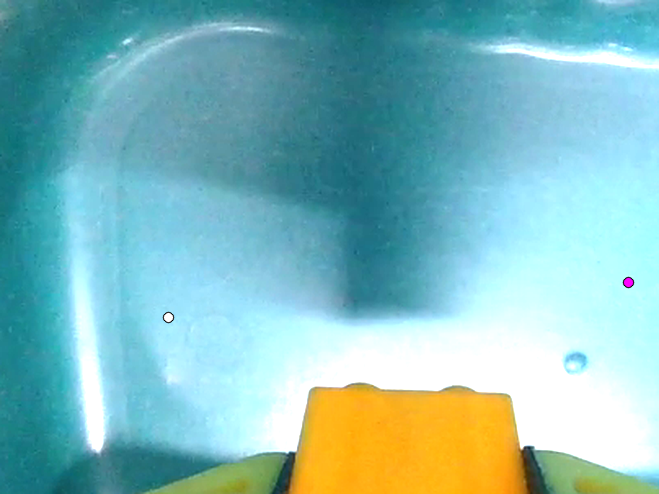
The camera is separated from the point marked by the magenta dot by 12.7 centimeters.
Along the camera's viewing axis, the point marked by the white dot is 13.6 centimeters out.
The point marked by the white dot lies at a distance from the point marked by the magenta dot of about 9.7 centimeters.
